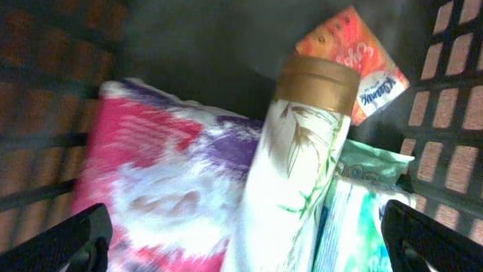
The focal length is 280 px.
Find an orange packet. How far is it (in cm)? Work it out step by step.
Position in the image: (342, 42)
Edges: (321, 24), (383, 106)
Size in the image = √((383 − 321)² + (106 − 24)²) = 103 px
True size ≈ 7.4 cm
Depth = focal length × true size / size in the image = 280 × 7.4 / 103 = 20.1 cm
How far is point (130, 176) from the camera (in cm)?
16.1
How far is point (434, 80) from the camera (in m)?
0.192
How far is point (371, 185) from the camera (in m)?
0.177
